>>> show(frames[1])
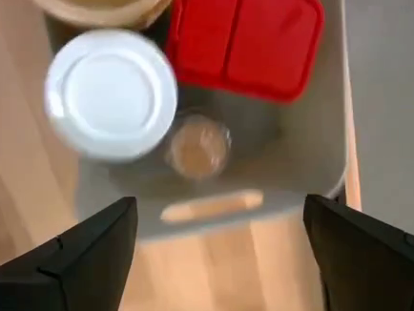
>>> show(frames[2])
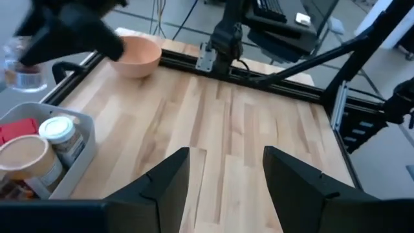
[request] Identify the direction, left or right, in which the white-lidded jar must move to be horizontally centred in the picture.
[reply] right
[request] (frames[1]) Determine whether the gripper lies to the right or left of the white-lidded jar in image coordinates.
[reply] right
